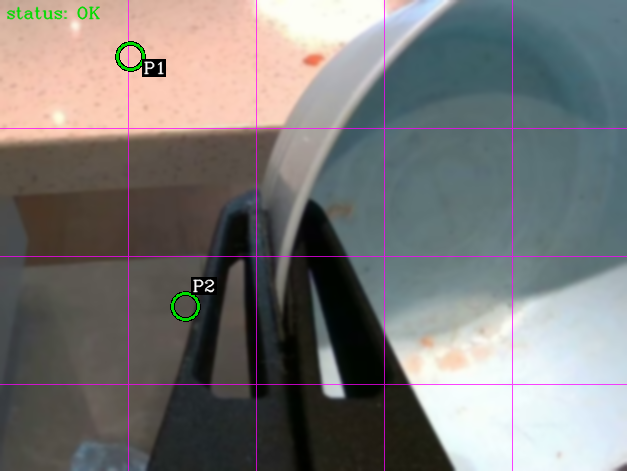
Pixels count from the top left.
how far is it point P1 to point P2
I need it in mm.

920mm

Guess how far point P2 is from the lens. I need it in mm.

1226mm

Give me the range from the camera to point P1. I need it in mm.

355mm

